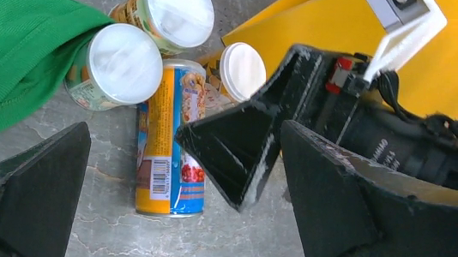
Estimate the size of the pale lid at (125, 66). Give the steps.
True span ~ 6.7 cm
Edges: (125, 24), (125, 104)
Span in pixels = 104 - 24 = 80 px
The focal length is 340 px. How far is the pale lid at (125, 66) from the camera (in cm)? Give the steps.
Depth = focal length * true span / span in pixels = 340 * 6.7 / 80 = 28.5 cm
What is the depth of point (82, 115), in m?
0.315
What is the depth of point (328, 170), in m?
0.096
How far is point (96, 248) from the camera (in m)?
0.299
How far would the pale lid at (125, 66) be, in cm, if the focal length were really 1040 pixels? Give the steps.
Depth = focal length * true span / span in pixels = 1040 * 6.7 / 80 = 87.1 cm
